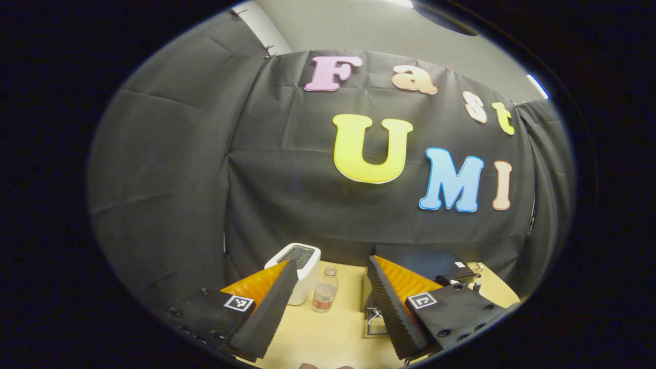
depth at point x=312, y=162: 70.6 centimeters.
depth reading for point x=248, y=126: 70.6 centimeters.
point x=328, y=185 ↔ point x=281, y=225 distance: 31.5 centimeters.
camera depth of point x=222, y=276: 58.2 centimeters.
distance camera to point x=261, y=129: 71.4 centimeters.
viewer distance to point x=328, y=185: 69.9 centimeters.
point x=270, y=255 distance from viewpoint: 74.8 centimeters.
